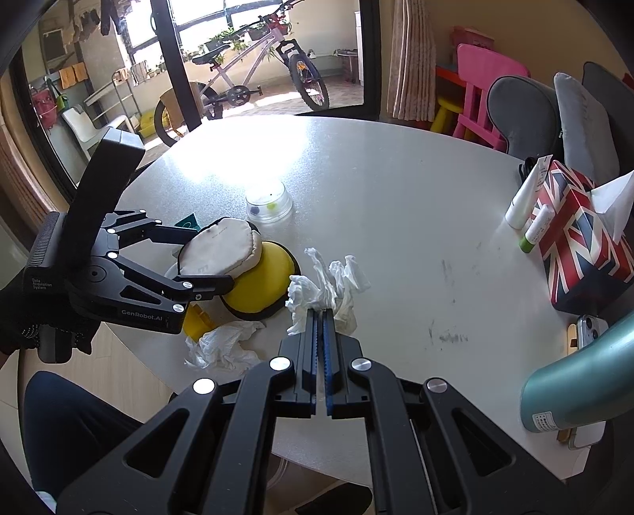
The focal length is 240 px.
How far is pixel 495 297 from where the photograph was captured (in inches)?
7.71

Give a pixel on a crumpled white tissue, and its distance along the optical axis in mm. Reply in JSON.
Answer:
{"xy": [325, 283], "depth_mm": 130}

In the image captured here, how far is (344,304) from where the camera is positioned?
0.13 metres

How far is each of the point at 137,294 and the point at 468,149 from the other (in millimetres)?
513

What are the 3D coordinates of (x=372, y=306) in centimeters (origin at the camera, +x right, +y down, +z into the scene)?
(4.9, 4.4, 21.0)

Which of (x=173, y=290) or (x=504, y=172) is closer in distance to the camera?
(x=173, y=290)

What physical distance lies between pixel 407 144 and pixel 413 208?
0.567 feet

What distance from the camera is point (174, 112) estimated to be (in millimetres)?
1183

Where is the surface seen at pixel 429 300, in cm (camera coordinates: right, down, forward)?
(10.4, 4.0, 20.6)

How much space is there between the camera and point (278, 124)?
0.47 m

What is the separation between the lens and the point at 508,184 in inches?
11.64

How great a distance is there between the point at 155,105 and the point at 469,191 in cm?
321.5

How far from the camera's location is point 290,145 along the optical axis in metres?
0.40

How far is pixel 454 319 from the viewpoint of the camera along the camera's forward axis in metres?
0.19

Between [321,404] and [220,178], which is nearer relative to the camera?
[321,404]

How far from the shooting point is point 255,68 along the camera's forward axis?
1.20 metres

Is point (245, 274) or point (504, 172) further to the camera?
point (504, 172)

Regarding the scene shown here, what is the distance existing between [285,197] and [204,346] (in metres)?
0.19
